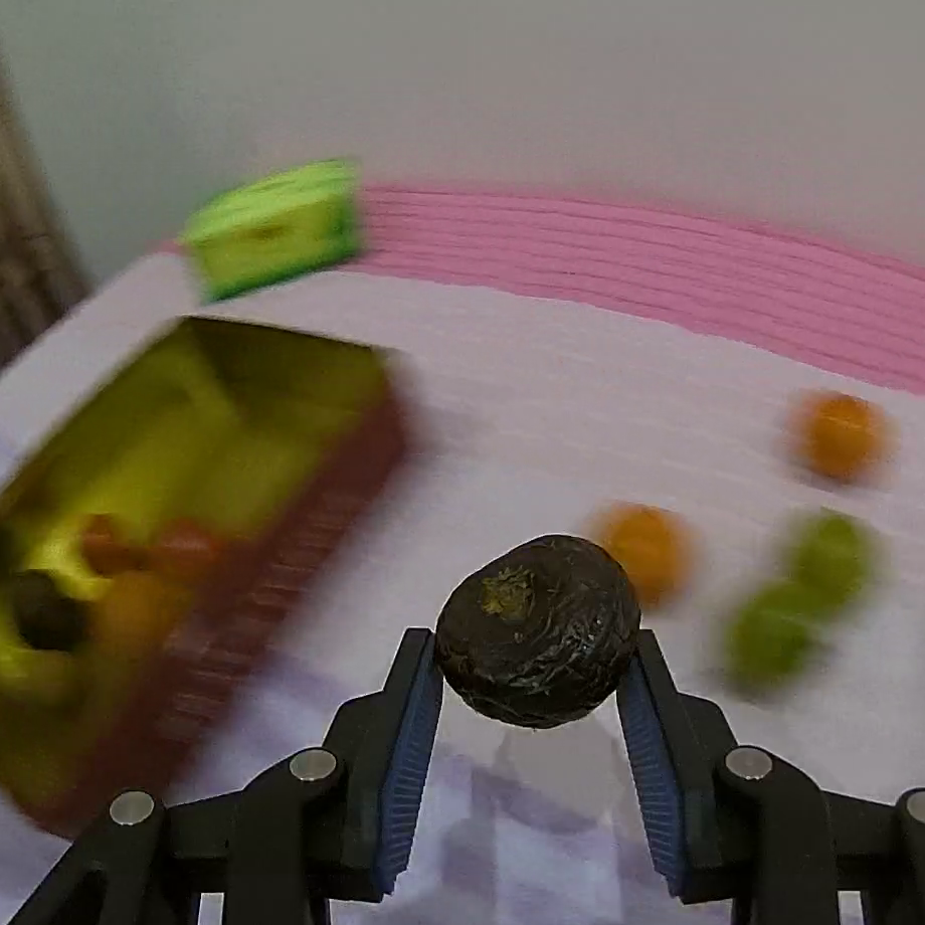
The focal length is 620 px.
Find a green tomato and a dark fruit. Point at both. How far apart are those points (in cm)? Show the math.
Green tomato: pixel (829, 560), depth ≈ 18.8 cm
Dark fruit: pixel (539, 632), depth ≈ 10.4 cm
Offset across the image ≈ 9.8 cm
Depth offset = 18.8 - 10.4 = 8.4 cm
Total distance = √(offset across the image² + depth offset²) = √(9.8² + 8.4²) = 12.9 cm
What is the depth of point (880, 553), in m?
0.217
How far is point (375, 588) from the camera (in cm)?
23.3
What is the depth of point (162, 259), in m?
0.509
